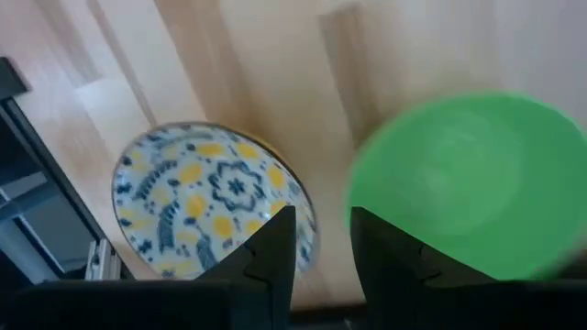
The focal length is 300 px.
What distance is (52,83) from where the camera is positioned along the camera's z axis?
21.4 cm

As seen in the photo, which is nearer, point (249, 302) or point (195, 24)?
point (249, 302)

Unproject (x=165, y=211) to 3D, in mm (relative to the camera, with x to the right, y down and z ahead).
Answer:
(-85, 29, 198)

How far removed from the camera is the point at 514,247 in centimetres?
16.6

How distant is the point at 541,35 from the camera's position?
0.509 ft

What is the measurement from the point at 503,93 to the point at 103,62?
10.02 inches

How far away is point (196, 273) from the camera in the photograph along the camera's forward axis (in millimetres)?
200

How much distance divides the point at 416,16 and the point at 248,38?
9.7 centimetres

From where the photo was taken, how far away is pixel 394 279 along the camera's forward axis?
69 mm

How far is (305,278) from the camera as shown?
248 millimetres

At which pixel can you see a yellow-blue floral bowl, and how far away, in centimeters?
(211,198), 21.2 centimeters

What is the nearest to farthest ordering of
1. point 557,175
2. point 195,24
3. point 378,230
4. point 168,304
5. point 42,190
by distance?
point 168,304 → point 378,230 → point 557,175 → point 195,24 → point 42,190

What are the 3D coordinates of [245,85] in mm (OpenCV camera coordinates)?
(-31, -53, 192)

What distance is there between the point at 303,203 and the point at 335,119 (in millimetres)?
62

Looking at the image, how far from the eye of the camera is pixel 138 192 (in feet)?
0.59

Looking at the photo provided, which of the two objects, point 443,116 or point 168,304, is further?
point 443,116

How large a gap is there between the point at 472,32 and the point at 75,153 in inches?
11.36

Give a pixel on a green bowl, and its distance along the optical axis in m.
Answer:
(468, 183), 0.187 m

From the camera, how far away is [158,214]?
0.637ft
